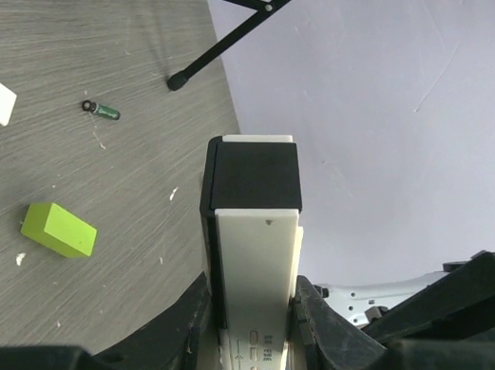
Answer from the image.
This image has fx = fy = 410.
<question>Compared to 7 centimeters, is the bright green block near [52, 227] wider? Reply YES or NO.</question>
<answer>NO</answer>
